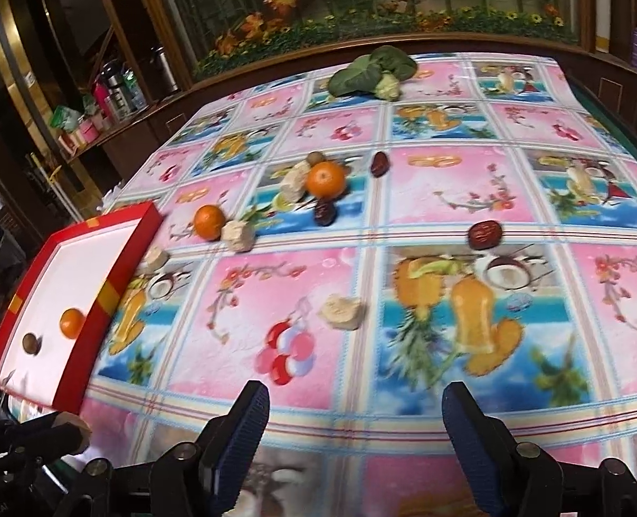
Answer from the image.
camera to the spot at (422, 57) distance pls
49.6 cm.
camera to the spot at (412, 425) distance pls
14.3 cm.
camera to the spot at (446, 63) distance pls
47.4 cm.
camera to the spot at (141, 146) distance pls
145.3 cm.
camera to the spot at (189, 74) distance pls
132.7 cm.
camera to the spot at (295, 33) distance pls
115.4 cm.
